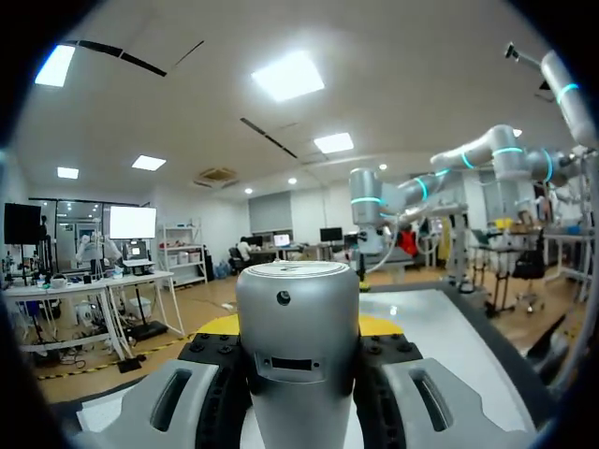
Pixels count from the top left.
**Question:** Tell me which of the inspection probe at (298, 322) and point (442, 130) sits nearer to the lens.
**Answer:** inspection probe at (298, 322)

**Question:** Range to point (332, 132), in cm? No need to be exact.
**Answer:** 291

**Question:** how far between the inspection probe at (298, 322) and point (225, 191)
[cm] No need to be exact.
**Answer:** 567

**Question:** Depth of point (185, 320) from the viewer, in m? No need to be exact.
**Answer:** 2.14

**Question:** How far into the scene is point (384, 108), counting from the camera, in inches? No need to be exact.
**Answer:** 87

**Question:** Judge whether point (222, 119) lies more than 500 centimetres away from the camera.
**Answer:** no

